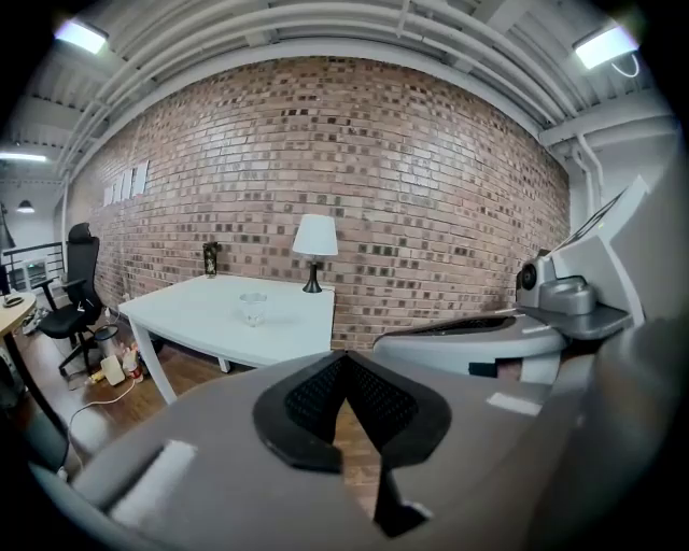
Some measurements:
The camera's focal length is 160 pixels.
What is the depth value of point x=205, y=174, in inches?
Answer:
29.8 in
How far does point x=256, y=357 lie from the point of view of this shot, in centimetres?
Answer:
32.3 cm
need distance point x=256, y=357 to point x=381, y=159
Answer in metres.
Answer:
1.048 m
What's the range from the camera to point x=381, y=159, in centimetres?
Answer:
79.8 cm
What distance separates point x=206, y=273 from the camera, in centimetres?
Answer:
79.2 cm
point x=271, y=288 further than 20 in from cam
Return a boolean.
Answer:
true
